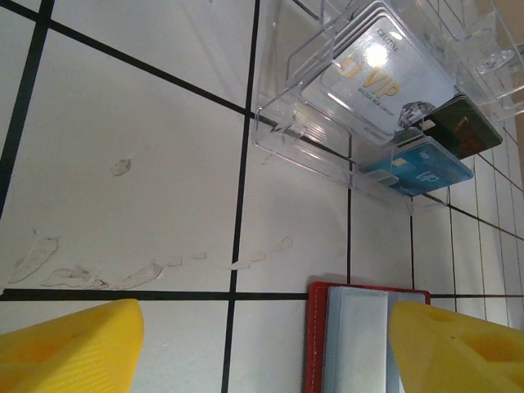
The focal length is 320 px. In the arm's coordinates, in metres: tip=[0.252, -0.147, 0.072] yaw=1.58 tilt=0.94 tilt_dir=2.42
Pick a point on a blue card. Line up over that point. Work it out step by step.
Blue card: at (424, 168)
Going straight down, the gripper lands at: (166, 297)
Error right in the image: about 0.182 m
Error up in the image: about 0.083 m
Image right, in the arm's axes = (cos(yaw), sin(yaw)) = (cos(1.58), sin(1.58)) = (-0.009, 1.000)
Image up, in the arm's axes = (-sin(yaw), cos(yaw)) = (-1.000, -0.009)
Move = error right * image right + error up * image up = 0.182 * (-0.009, 1.000) + 0.083 * (-1.000, -0.009) = (-0.085, 0.181) m
New position = tip + move = (0.252, -0.147) + (-0.085, 0.181) = (0.167, 0.034) m
Length of the move = sqrt((-0.085)^2 + 0.181^2) = 0.200 m
Lined up to begin with (within 0.02 m)? 0.200 >= 0.02, so no
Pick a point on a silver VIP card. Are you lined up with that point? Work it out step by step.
Silver VIP card: at (381, 85)
Going straight down, the gripper lands at: (166, 297)
Error right in the image: about 0.093 m
Error up in the image: about 0.111 m
Image right, in the arm's axes = (cos(yaw), sin(yaw)) = (cos(1.58), sin(1.58)) = (-0.009, 1.000)
Image up, in the arm's axes = (-sin(yaw), cos(yaw)) = (-1.000, -0.009)
Move = error right * image right + error up * image up = 0.093 * (-0.009, 1.000) + 0.111 * (-1.000, -0.009) = (-0.112, 0.092) m
New position = tip + move = (0.252, -0.147) + (-0.112, 0.092) = (0.140, -0.055) m
Length of the move = sqrt((-0.112)^2 + 0.092^2) = 0.145 m
Lined up (within 0.02 m)? 0.145 >= 0.02, so no
